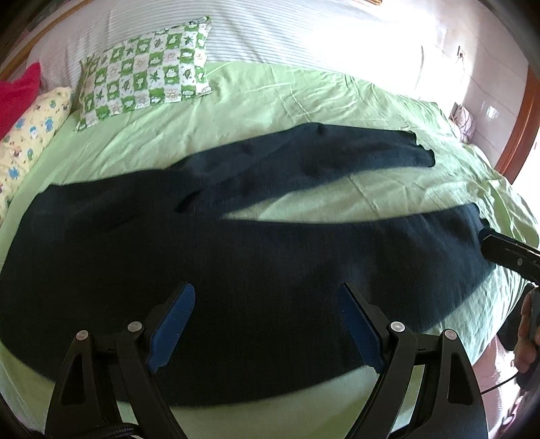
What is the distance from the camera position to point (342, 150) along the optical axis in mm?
260

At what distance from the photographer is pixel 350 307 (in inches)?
3.58

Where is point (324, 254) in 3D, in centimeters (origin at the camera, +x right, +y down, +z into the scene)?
(4.7, 2.3, 15.9)

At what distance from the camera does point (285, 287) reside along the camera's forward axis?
0.469 ft

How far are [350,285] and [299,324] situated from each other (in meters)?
0.051

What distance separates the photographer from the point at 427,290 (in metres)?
0.137

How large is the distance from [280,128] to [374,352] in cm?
34.2

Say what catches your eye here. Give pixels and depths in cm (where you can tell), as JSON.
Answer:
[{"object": "green-and-white checked pillow", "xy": [142, 71], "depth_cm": 29.4}, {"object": "green bedsheet", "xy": [304, 98], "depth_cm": 40.1}, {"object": "yellow patterned pillow", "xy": [27, 135]}]

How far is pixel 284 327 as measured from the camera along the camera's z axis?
12.7 cm

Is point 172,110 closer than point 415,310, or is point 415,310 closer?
point 415,310

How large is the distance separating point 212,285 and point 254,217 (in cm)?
8.4

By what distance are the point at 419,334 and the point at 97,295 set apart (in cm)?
21.2

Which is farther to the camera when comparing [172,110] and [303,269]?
[172,110]

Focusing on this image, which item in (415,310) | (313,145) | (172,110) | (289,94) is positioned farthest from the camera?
(289,94)

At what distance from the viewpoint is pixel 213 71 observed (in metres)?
0.388

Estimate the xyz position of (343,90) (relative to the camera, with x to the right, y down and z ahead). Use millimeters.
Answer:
(208, -361, 443)

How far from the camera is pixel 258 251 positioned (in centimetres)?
15.6

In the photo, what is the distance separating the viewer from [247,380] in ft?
0.352
